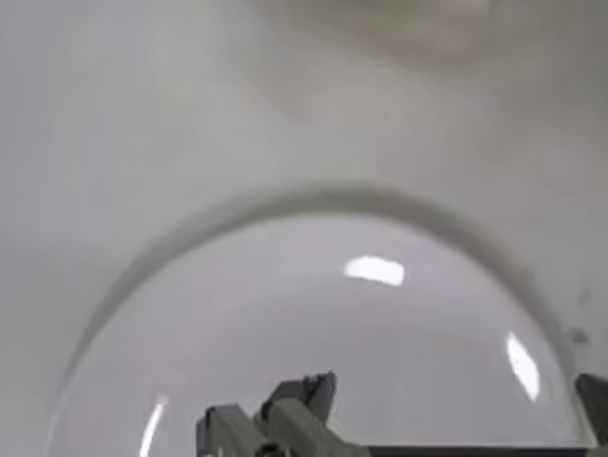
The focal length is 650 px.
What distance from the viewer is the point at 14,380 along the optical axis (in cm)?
39.8

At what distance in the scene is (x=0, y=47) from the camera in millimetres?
428

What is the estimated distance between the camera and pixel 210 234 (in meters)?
0.413

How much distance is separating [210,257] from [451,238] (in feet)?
0.500

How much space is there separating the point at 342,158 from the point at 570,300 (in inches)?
7.13

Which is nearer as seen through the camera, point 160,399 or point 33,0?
point 160,399

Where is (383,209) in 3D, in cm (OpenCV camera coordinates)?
(5.3, -1.3, 41.9)

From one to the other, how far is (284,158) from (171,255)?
0.091 meters

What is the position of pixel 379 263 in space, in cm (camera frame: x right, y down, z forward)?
(4.8, 2.2, 39.9)

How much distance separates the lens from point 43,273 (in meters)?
0.408

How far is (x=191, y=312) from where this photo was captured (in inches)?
15.36

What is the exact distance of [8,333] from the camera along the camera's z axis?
402 millimetres

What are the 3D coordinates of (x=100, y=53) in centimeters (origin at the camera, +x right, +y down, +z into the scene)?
(-12.2, -10.7, 42.9)

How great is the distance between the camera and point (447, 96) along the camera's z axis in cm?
43.2

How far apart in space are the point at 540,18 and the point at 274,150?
0.214 metres

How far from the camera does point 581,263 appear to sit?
419 millimetres

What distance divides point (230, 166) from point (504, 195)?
181mm

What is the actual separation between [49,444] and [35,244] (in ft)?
0.375

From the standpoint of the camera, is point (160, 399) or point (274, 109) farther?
point (274, 109)

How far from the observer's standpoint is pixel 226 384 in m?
0.394
